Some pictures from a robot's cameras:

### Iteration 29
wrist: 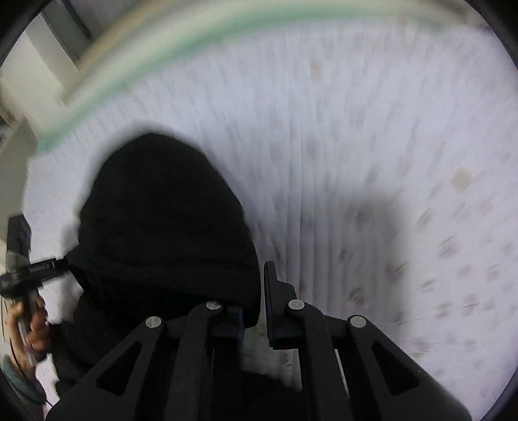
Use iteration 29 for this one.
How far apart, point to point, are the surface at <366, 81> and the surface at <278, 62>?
Going straight from the surface at <366, 81> to the surface at <278, 62> covers 130 mm.

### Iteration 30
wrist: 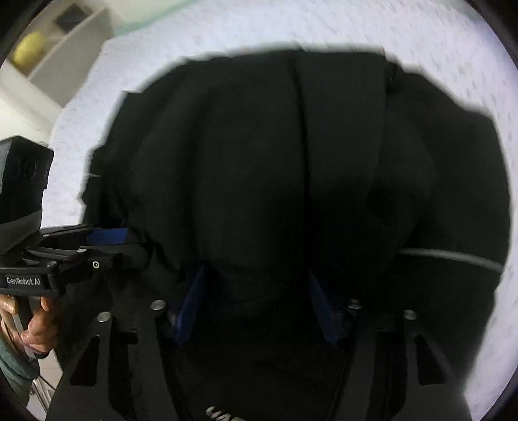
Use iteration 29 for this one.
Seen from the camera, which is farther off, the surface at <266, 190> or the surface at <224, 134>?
Out of the surface at <266, 190> and the surface at <224, 134>, the one further from the camera is the surface at <224, 134>.
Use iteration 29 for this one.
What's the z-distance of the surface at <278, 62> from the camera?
The camera sees the surface at <278, 62> at a depth of 229 mm.

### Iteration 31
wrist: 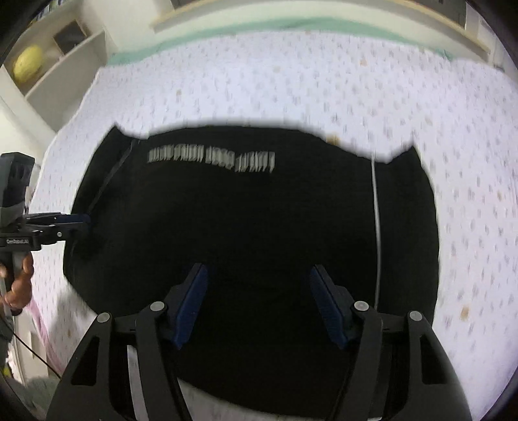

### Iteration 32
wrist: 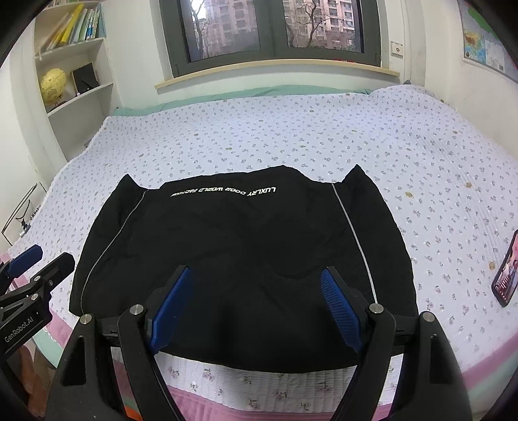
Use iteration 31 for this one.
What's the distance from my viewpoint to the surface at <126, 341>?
Seen from the camera, the surface at <126, 341> lies at a depth of 54 mm.
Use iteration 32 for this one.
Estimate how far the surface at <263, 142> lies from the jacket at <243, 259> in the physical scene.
Between the jacket at <243, 259> and the surface at <263, 142>, the distance is 488 mm.
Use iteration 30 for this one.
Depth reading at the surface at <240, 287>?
The surface at <240, 287> has a depth from the camera of 114 mm.
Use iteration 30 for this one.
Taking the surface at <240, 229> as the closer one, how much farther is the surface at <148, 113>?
The range offset of the surface at <148, 113> beyond the surface at <240, 229> is 59 mm.
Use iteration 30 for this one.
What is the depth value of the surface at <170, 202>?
From where the picture was taken, the surface at <170, 202> is about 130 mm away.
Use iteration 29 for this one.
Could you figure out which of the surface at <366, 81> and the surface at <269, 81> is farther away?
From the camera's viewpoint, the farther of the surface at <366, 81> and the surface at <269, 81> is the surface at <269, 81>.
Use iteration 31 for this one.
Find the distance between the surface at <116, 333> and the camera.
The distance between the camera and the surface at <116, 333> comes out to 53 mm.
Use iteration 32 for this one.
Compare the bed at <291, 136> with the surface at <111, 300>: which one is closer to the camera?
Comparing how far the bed at <291, 136> and the surface at <111, 300> are from the camera, the nearer is the surface at <111, 300>.
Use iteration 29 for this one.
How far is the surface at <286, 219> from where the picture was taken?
From the lens, the surface at <286, 219> is about 162 mm away.
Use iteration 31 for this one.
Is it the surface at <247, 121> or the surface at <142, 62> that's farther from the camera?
When the surface at <247, 121> and the surface at <142, 62> are compared by camera distance, the farther is the surface at <142, 62>.
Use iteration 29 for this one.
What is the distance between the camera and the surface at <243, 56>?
The distance between the camera and the surface at <243, 56> comes out to 257 mm.
